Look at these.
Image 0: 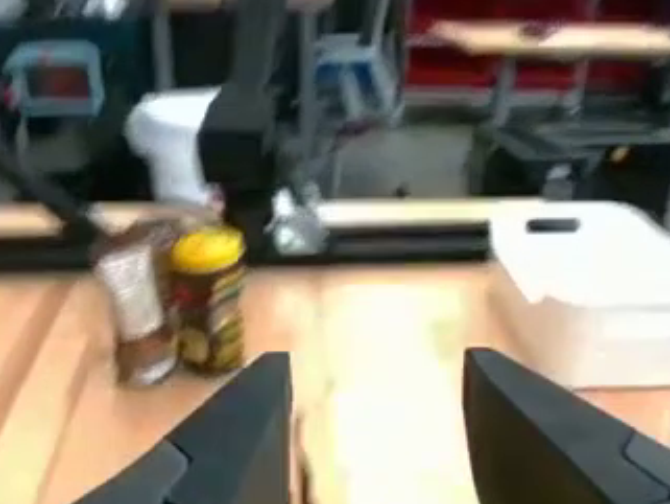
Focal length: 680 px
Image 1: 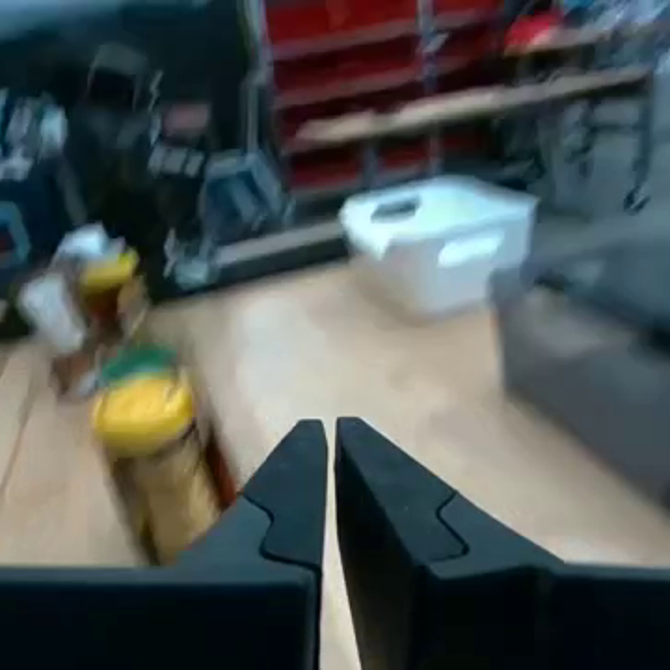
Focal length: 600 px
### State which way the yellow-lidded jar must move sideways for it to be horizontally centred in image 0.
right

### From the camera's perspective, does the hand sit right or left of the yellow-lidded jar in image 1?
right

